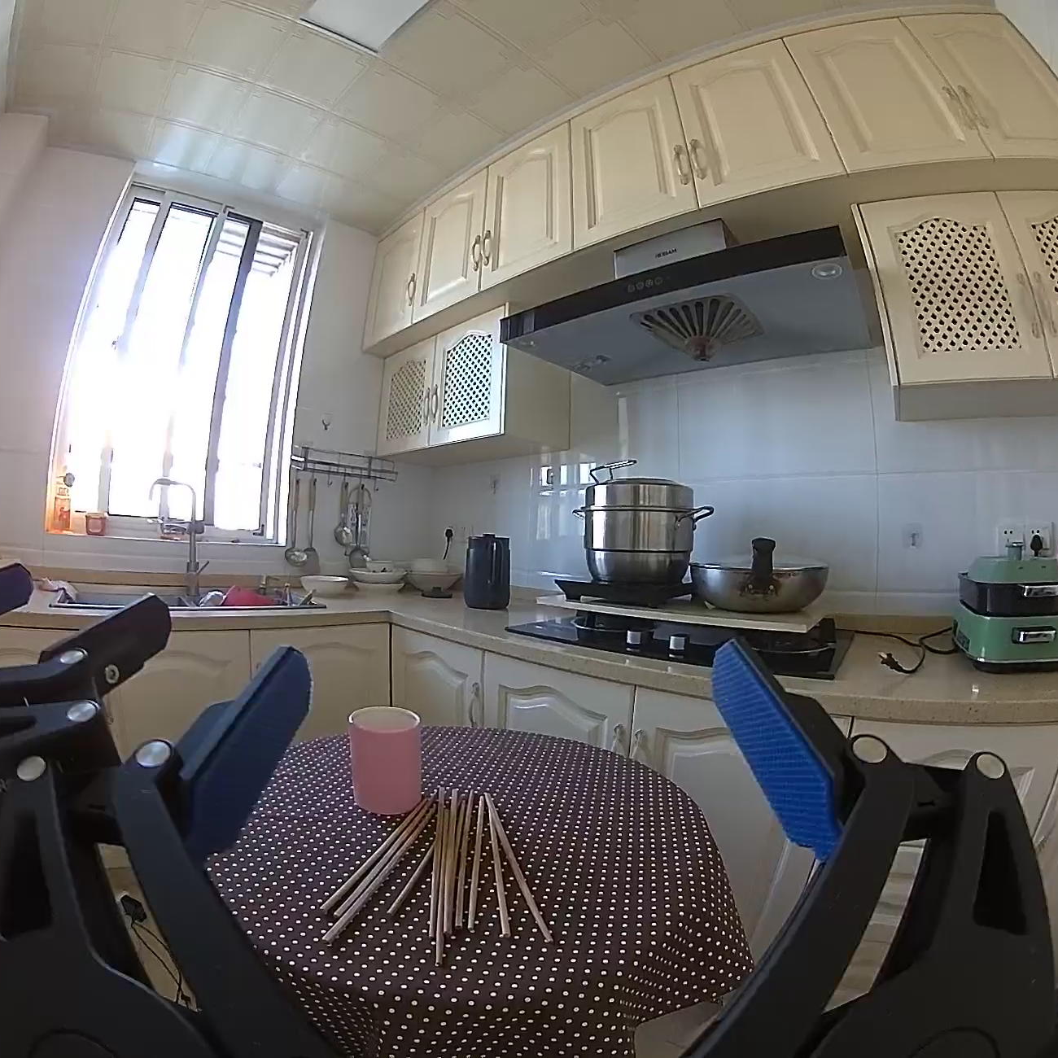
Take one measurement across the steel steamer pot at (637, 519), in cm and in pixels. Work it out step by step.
Real size ≈ 29.2 cm
Edge pixels: (584, 506), (691, 554)
Size in the image = √((691 - 584)² + (554 - 506)²) = 117 px
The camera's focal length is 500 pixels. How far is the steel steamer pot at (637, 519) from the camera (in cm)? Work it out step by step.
Depth = focal length · real size / size in the image = 500 · 29.2 / 117 = 124.8 cm
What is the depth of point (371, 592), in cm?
185.3
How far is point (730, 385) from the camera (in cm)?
136.7
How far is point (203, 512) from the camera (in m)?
1.655
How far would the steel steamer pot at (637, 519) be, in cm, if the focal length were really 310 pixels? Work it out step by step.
Depth = focal length · real size / size in the image = 310 · 29.2 / 117 = 77.4 cm
